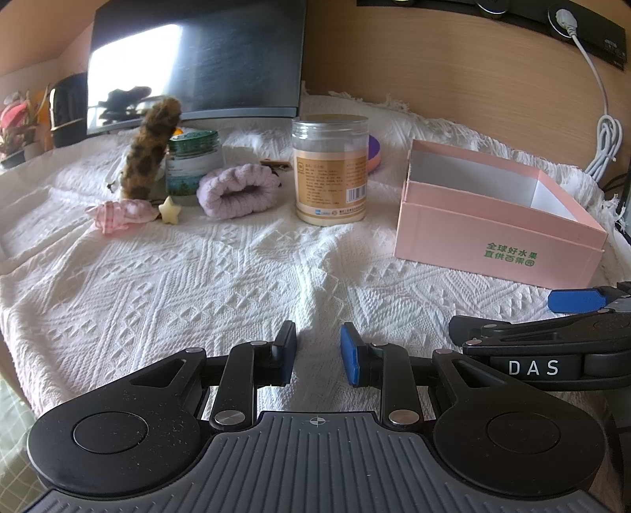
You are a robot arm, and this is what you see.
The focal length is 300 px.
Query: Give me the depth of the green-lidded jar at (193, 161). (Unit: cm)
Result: 30.5
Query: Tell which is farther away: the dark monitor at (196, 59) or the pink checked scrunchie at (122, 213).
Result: dark monitor
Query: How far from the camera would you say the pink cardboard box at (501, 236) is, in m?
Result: 0.195
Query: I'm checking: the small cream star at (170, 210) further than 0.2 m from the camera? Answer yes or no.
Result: yes
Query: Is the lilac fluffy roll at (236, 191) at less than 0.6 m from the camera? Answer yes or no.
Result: yes
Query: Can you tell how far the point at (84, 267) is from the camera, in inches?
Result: 8.3
